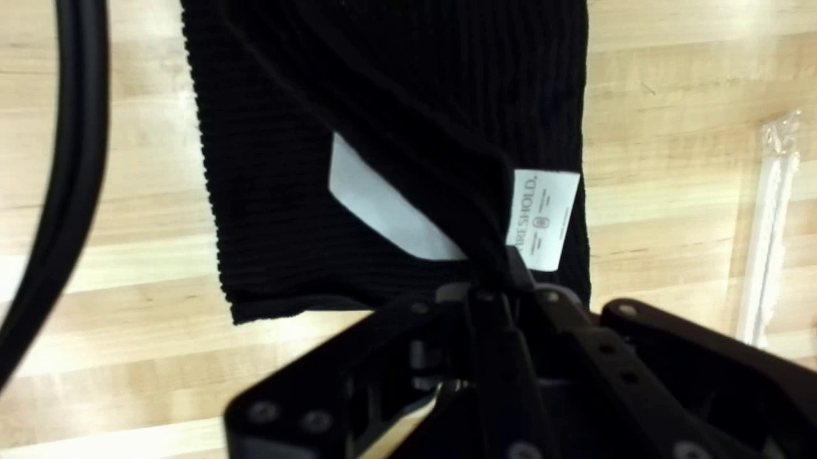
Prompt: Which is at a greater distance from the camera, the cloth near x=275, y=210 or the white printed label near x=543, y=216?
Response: cloth

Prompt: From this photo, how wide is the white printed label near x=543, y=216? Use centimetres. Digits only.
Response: 2

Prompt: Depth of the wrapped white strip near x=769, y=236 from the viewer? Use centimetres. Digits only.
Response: 31

